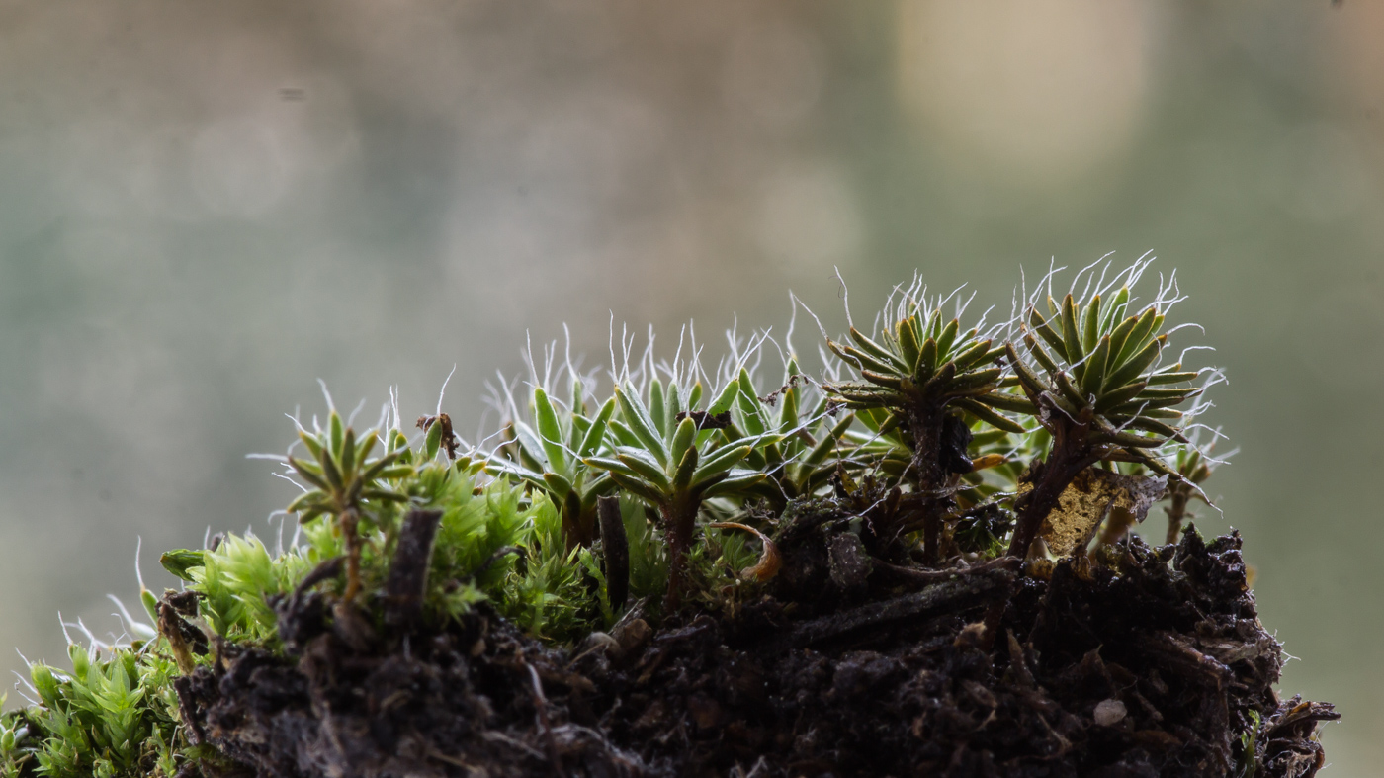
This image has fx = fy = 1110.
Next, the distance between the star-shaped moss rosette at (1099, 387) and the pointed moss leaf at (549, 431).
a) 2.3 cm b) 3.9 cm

a

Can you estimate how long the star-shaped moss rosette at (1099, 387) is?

1.2 cm

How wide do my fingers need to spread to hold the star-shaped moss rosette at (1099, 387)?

0.8 cm

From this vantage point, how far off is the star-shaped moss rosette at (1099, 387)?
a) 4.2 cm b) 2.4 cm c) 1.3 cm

a

